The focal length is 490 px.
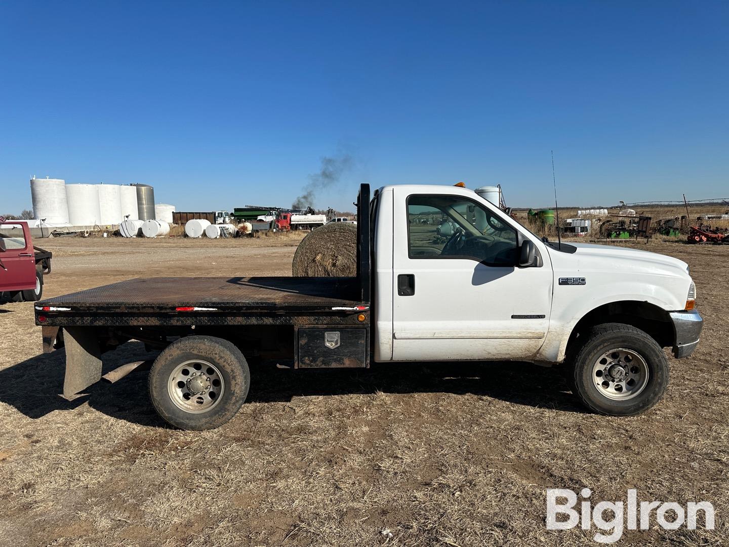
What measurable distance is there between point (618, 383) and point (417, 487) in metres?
2.24

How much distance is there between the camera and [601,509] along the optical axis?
3.08m

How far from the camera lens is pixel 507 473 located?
11.4 feet

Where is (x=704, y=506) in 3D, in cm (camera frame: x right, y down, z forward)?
(214, 146, 308)

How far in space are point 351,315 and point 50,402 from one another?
3.25 m

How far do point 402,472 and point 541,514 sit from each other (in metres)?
0.96

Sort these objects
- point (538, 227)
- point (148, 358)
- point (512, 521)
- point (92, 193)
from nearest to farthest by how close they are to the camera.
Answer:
point (512, 521)
point (148, 358)
point (538, 227)
point (92, 193)

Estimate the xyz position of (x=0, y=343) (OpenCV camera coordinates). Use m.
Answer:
(-5.24, 1.01, 7.04)

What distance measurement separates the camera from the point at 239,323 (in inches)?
161

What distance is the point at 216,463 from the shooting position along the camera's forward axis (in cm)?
367

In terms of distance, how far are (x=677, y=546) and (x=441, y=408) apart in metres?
2.17

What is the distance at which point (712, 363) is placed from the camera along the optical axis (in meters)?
5.75

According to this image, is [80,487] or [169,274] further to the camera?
[169,274]

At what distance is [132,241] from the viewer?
37375mm

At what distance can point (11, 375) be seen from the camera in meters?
5.69

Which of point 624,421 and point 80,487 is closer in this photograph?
point 80,487

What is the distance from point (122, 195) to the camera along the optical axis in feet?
200

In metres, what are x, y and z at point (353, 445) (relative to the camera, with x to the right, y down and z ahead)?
(-0.09, 1.38, 3.93)

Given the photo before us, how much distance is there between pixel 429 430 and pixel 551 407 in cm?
128

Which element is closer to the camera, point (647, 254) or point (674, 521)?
point (674, 521)

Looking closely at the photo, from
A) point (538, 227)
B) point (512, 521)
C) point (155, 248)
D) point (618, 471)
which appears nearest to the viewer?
point (512, 521)

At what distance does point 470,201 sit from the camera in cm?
429

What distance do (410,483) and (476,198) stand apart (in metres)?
2.39
